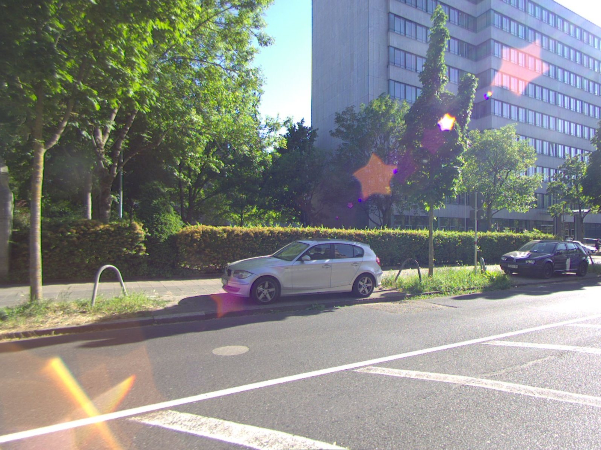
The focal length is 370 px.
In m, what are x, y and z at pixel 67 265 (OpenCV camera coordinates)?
(-6.49, 1.09, 10.72)

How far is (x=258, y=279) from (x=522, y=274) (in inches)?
450

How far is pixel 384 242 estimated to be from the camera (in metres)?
15.9

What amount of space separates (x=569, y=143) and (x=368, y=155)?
135ft

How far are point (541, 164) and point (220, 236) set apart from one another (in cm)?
5561

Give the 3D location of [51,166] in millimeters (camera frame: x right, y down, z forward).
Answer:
(-8764, -1988, 13609)

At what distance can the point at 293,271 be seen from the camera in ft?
28.2

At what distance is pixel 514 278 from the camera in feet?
41.8

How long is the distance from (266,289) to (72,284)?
6033 mm

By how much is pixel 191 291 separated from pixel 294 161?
102ft

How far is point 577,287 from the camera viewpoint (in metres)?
11.0

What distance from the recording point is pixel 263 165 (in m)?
25.4

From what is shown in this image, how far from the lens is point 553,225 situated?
155ft

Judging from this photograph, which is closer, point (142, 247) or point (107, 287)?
point (107, 287)

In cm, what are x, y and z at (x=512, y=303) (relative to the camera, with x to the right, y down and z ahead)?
(493, 177, 833)

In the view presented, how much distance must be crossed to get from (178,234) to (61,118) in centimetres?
537

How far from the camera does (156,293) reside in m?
9.40

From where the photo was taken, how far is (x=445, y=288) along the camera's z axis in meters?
10.7

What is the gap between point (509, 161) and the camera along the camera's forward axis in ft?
93.8

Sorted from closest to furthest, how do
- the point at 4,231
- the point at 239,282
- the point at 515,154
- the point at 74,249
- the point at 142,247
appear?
the point at 239,282 → the point at 4,231 → the point at 74,249 → the point at 142,247 → the point at 515,154

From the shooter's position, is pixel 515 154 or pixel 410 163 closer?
pixel 410 163

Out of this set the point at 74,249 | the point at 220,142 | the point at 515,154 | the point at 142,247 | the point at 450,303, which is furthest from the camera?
the point at 515,154

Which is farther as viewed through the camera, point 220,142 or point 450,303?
point 220,142
